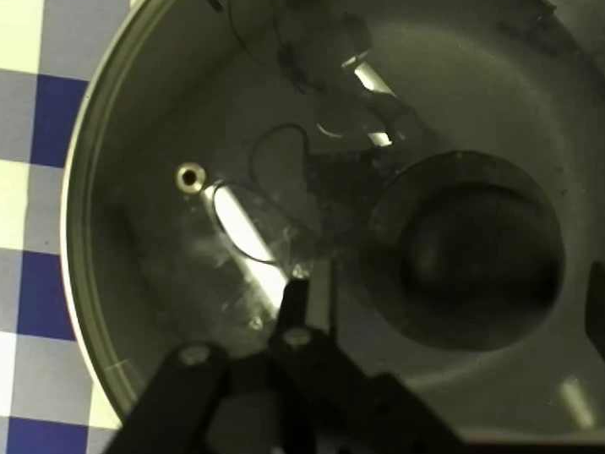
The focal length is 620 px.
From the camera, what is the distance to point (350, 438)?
0.302 feet

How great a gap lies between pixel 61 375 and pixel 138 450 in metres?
0.26

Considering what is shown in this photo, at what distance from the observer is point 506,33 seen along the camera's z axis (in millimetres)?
274

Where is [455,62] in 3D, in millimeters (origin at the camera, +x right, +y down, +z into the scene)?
(71, -76, 282)

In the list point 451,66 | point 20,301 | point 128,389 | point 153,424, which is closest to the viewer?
point 153,424

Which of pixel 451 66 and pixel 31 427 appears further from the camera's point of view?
pixel 31 427

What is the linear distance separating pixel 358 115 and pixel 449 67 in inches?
1.89

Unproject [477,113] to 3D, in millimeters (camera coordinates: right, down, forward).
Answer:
(83, -53, 286)

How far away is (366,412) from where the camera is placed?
93 mm

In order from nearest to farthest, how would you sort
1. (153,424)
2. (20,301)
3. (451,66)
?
(153,424), (451,66), (20,301)

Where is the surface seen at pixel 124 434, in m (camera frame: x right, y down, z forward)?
(-0.027, 0.032, 0.096)

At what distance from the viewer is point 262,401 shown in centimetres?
11.3

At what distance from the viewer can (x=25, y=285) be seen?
32.2cm

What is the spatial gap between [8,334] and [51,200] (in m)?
0.07

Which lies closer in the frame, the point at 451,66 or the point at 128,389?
the point at 128,389

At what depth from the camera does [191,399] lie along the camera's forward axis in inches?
4.08

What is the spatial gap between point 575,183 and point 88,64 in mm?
239

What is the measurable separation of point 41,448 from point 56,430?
0.01m

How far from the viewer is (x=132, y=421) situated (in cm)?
9.9

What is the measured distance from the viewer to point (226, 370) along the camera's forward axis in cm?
11.2

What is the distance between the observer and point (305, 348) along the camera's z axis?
0.12 metres

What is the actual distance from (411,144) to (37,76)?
0.18 m
